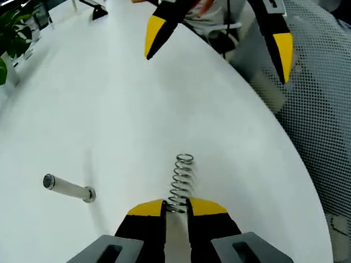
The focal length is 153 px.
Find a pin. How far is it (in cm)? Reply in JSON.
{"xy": [69, 186], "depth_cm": 9.5}
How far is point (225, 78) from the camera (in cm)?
19.7
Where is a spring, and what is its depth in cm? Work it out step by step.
Position in the image: (181, 182)
Endpoints: (172, 181), (193, 185)
Size in the image = sqrt((193 - 172)^2 + (185 - 181)^2) = 21 px
Real size: about 1.9 cm
Depth = focal length * real size / size in the image = 153 * 1.9 / 21 = 13.8 cm
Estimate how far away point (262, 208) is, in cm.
11.1
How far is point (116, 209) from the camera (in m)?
0.120
